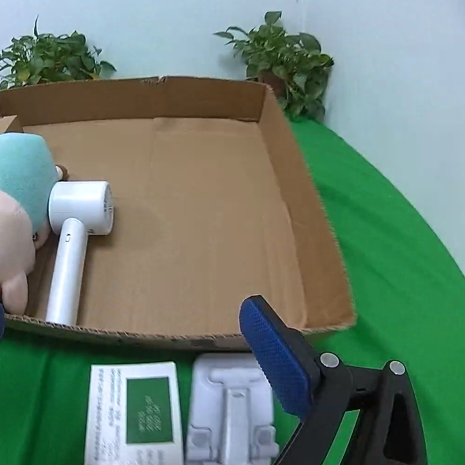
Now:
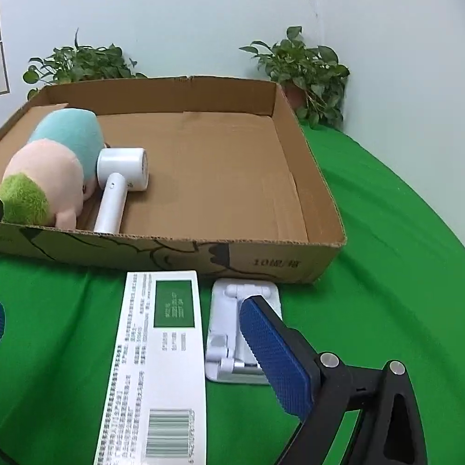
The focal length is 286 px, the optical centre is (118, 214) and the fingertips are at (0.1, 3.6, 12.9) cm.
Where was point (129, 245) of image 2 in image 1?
[91, 335]
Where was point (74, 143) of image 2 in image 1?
[17, 186]
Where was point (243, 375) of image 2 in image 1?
out of view
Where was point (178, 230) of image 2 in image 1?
[153, 293]
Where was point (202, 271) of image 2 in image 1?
[182, 349]
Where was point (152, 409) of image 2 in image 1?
out of view
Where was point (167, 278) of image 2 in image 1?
[139, 375]
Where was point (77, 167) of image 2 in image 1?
[23, 219]
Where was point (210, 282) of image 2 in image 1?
[190, 357]
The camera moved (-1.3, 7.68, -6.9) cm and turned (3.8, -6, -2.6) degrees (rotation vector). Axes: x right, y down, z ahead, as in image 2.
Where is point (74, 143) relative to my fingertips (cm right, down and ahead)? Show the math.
Same point in image 1: (17, 186)
Lens distortion: small
With the camera's turn undone = (17, 186) rotated by (-3.8, 6, 2.6) degrees = (51, 202)
Shift in y = 202 - 143 = 59 px
Pixels from centre = 202 - 214 = -12 px
Depth = (focal length * move down - pixels from centre * move ahead) / shift = (286 * 7.68 - (-12) * (-6.9)) / 59 = (2196.48 - 82.8) / 59 = 2113.68 / 59 = 35.8 cm
Right of the camera: about -5.7 cm
Down from the camera: about -9.2 cm
Offset = (right, down, depth) - fingertips = (-5.7, -9.2, 35.8) - (0.1, 3.6, 12.9) = (-5.8, -12.8, 22.9) cm
Would the fingertips close on that exact spot? no
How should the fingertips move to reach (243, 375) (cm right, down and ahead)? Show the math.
Same point in image 1: out of view, so can't triangulate
Depth by eye: about 18.5 cm
Right of the camera: about 9.9 cm
Down from the camera: about 12.7 cm
Offset = (right, down, depth) - fingertips = (9.9, 12.7, 18.5) - (0.1, 3.6, 12.9) = (9.8, 9.1, 5.6) cm
Would the fingertips close on that exact spot? no
